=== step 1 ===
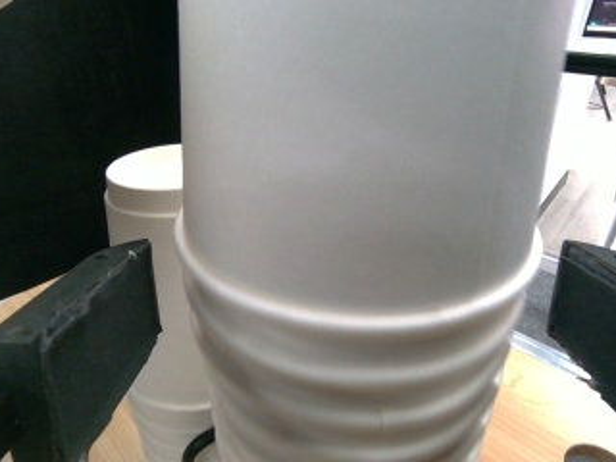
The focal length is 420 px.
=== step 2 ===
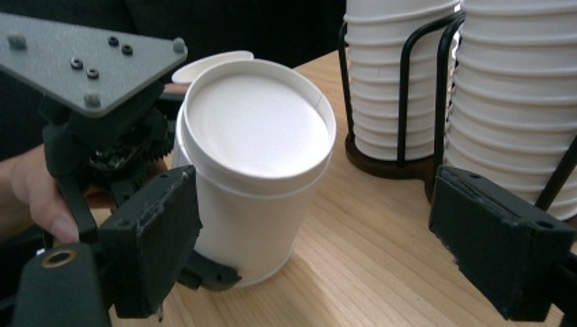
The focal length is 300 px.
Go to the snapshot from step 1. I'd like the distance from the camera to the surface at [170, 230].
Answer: 168 mm.
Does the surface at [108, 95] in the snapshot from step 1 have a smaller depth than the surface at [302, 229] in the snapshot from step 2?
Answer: No.
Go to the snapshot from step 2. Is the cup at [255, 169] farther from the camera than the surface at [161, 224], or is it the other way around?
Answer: The cup at [255, 169].
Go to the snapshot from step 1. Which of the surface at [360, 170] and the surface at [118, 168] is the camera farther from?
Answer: The surface at [118, 168].
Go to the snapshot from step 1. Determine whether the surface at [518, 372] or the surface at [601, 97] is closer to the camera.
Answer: The surface at [518, 372].
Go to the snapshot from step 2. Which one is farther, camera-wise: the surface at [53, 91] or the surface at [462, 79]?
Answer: The surface at [462, 79].
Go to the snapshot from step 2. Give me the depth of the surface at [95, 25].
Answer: 977 mm.
